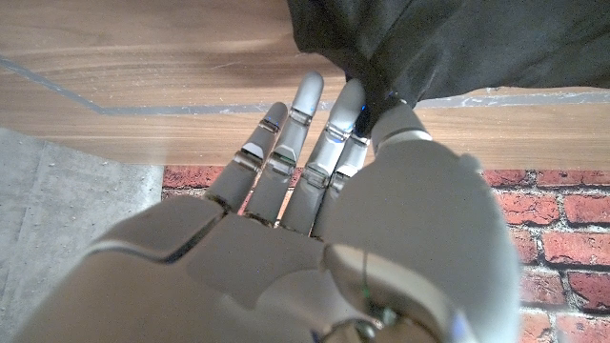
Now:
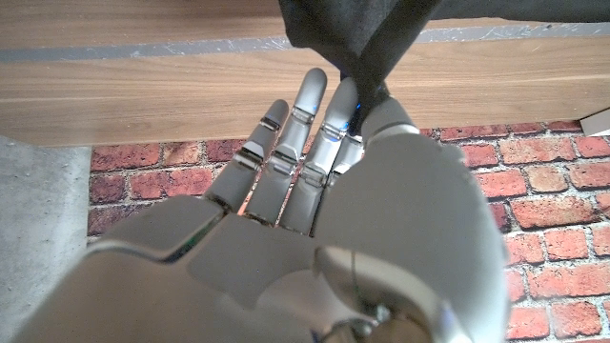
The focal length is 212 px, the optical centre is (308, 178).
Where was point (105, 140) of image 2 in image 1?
[178, 162]
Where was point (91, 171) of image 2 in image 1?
[163, 187]
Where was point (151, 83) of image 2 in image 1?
[232, 130]
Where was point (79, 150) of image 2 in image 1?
[154, 165]
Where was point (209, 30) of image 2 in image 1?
hidden
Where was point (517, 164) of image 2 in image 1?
out of view
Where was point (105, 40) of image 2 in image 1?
[201, 102]
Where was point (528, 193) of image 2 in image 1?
out of view
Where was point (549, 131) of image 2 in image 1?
out of view
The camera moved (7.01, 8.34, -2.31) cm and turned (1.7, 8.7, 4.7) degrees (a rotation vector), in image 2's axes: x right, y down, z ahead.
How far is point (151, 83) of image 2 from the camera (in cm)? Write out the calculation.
In image 1: (232, 130)
Lens distortion: small, but non-square pixels can throw off triangulation
Depth ≈ 30.6 cm
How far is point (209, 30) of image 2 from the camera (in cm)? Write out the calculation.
In image 1: hidden, so can't triangulate
Depth ≈ 23.7 cm
